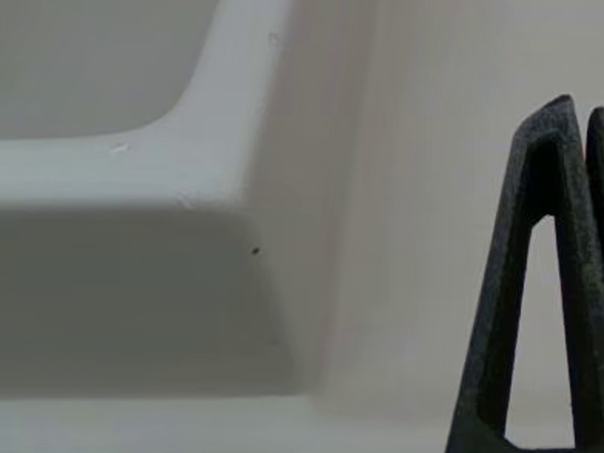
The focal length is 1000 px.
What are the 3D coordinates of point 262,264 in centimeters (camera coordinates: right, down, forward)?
(-0.6, 0.6, 18.1)

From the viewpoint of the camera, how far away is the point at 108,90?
338 mm

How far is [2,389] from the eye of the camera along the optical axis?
214 mm

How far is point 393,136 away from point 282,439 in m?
0.091

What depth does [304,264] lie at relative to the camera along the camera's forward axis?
201mm

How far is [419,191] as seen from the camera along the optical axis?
24.1 centimetres

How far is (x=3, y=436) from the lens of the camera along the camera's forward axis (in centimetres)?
20.7

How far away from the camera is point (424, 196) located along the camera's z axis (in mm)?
240

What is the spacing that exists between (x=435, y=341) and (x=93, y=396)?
0.226 ft

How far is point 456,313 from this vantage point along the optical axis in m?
0.218

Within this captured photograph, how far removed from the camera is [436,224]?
23.4cm

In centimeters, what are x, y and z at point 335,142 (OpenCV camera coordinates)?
(0.8, -1.9, 23.3)

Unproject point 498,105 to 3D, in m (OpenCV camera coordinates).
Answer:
(0.051, -0.032, 0.255)

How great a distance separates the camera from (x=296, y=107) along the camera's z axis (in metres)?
0.204

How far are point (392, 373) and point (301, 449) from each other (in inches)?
1.09
